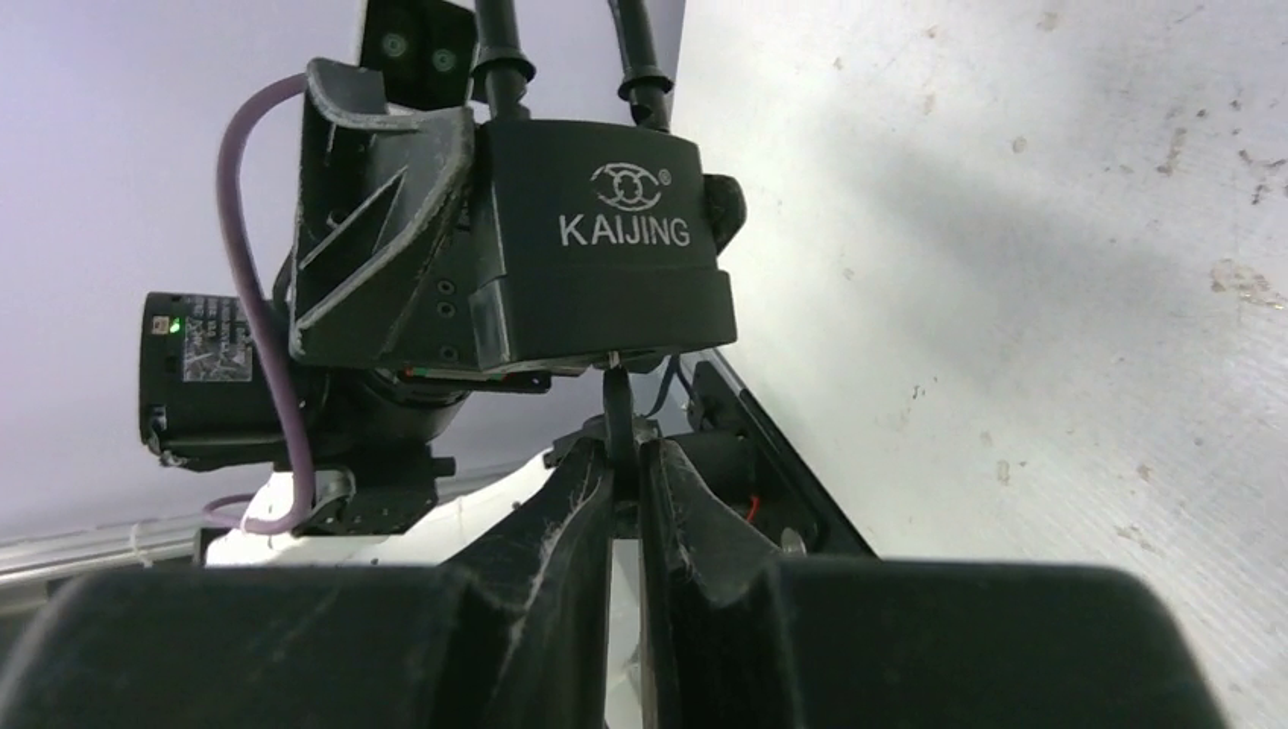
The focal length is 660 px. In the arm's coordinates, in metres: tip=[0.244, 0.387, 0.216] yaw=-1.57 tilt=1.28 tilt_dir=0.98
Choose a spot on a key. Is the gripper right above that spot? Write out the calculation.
Key: pixel (615, 398)
Going straight down, the gripper lands at: (1210, 355)
Offset right in the image ≈ 0.009 m (as if seen from straight overhead; perspective puts the point's pixel left of the landing spot)
Offset up in the image ≈ 0.014 m (as if seen from straight overhead; perspective puts the point's pixel below the landing spot)
Image right, in the arm's axes = (cos(yaw), sin(yaw)) = (cos(-1.57), sin(-1.57)) = (0.001, -1.000)
Image up, in the arm's axes = (-sin(yaw), cos(yaw)) = (1.000, 0.001)
Move = offset right · image right + offset up · image up = 0.009 · (0.001, -1.000) + 0.014 · (1.000, 0.001) = (0.014, -0.009) m
Target = tip + move = (0.244, 0.387) + (0.014, -0.009) = (0.258, 0.378) m
Distance to move = √(0.014² + (-0.009)²) = 0.017 m
Lined up (within 0.02 m)? 0.017 < 0.02, so yes
